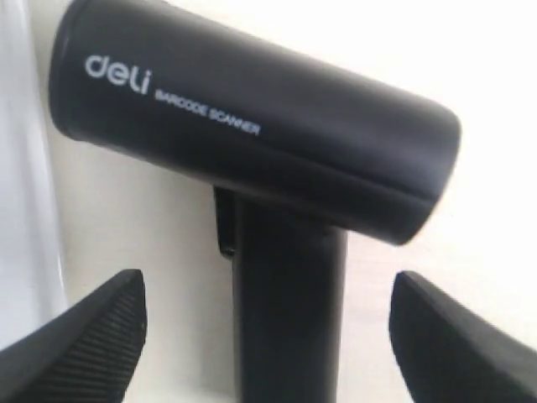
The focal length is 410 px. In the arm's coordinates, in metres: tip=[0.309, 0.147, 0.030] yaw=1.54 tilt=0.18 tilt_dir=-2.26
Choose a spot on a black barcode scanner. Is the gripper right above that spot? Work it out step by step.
Black barcode scanner: at (312, 150)
Spot straight below the gripper: (276, 283)
Error right in the picture ≈ 0.010 m
Error up in the picture ≈ 0.046 m
Picture right, in the arm's axes = (cos(yaw), sin(yaw)) = (cos(1.54), sin(1.54)) = (0.031, 1.000)
Picture up, in the arm's axes = (-sin(yaw), cos(yaw)) = (-1.000, 0.031)
Move = error right × picture right + error up × picture up = 0.010 × (0.031, 1.000) + 0.046 × (-1.000, 0.031) = (-0.046, 0.011) m
Goal = tip + move = (0.309, 0.147) + (-0.046, 0.011) = (0.263, 0.158) m
Length of the move = √((-0.046)² + 0.011²) = 0.047 m
Lined up (within 0.02 m)? 0.047 ≥ 0.02, so no
